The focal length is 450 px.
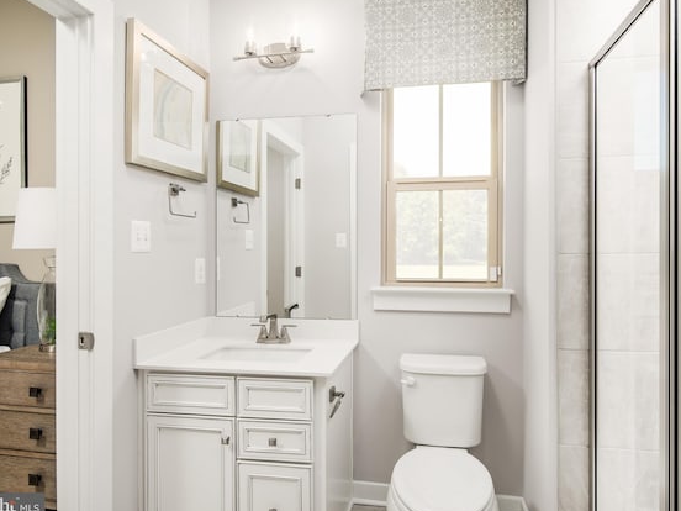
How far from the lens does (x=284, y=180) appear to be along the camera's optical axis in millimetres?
2261

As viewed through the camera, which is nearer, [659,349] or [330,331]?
[659,349]

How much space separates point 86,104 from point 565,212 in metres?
1.69

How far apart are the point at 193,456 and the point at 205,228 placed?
107 centimetres

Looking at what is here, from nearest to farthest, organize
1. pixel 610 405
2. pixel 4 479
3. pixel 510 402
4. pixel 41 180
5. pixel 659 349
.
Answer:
pixel 659 349, pixel 610 405, pixel 4 479, pixel 510 402, pixel 41 180

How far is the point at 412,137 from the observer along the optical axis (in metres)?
2.19

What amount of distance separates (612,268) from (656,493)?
65cm

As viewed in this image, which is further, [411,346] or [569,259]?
[411,346]

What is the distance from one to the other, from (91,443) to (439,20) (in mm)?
2193

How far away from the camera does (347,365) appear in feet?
6.70

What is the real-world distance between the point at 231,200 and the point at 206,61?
2.34 feet

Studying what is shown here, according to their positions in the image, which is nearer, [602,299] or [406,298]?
[602,299]

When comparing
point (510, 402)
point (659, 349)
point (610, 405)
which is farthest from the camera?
point (510, 402)

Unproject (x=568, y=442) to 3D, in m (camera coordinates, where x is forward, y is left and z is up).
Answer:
(1.57, -0.81, -0.66)

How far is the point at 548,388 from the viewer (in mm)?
1585

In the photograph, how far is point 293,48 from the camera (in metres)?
2.16

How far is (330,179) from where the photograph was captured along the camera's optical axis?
7.25 ft

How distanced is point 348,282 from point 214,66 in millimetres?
1295

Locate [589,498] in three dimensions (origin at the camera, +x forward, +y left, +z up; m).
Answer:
(1.56, -0.88, -0.86)

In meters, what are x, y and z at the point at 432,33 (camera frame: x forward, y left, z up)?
(2.05, -0.42, 1.01)

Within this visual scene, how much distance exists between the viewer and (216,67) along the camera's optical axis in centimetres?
231

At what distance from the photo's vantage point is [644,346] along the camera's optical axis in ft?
4.10

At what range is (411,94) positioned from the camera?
86.3 inches
